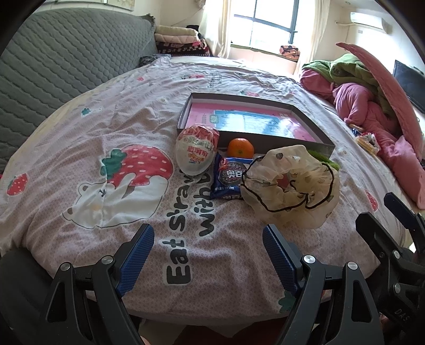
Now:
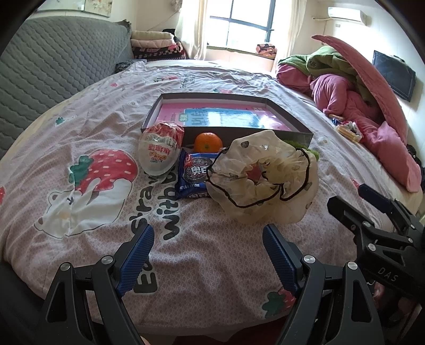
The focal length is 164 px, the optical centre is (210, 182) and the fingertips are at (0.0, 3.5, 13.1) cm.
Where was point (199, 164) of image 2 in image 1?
[233, 168]
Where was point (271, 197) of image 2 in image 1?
[298, 205]
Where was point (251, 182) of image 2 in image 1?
[280, 189]
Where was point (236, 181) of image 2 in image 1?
[268, 187]
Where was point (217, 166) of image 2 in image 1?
[251, 172]
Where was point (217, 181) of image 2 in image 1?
[250, 185]
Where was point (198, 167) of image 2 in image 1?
[233, 171]
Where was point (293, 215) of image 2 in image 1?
[314, 222]
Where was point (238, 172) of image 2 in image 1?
[270, 180]
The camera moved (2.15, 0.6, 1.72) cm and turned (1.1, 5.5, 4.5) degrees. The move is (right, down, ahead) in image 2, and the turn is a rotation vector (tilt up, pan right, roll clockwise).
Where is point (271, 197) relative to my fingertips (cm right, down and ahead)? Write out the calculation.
In image 1: (298, 205)
Lens distortion: too large to triangulate
Depth ≈ 14.3 cm
Right of the camera ≈ 5.7 cm
Down from the camera ≈ 1.4 cm
Offset = (right, down, depth) - fingertips = (5.7, 1.4, 14.3) - (0.0, 3.5, 13.1) = (5.7, -2.1, 1.2) cm
If I closed now, would that point be between the fingertips? no
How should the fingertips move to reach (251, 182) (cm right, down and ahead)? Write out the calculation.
In image 1: (280, 189)
Lens distortion: too large to triangulate
Depth ≈ 15.9 cm
Right of the camera ≈ 4.1 cm
Down from the camera ≈ 0.1 cm
Offset = (right, down, depth) - fingertips = (4.1, 0.1, 15.9) - (0.0, 3.5, 13.1) = (4.1, -3.4, 2.8) cm
If I closed now, would that point be between the fingertips? no
